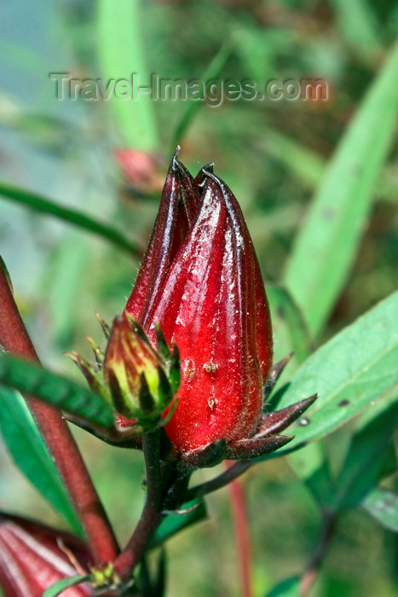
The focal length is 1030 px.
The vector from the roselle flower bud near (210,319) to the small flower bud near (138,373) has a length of 0.5 inches.
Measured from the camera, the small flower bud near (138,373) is 4.9 inches away.
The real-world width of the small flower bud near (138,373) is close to 0.4 inches.
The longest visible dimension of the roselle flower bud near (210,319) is 1.6 inches.
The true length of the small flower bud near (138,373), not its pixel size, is 0.6 inches.
